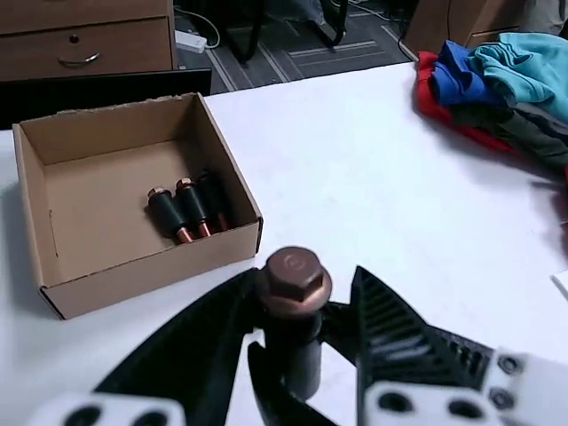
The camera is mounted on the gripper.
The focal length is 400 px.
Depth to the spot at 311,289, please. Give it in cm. I'd say 10.8cm.
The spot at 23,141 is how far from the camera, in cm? Looks like 31.0cm.
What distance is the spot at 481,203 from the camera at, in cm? It's about 39.9cm away.
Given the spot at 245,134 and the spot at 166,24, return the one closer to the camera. The spot at 245,134, by the look of it.
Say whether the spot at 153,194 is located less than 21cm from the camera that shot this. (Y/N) N
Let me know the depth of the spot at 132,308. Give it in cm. 29.3cm.
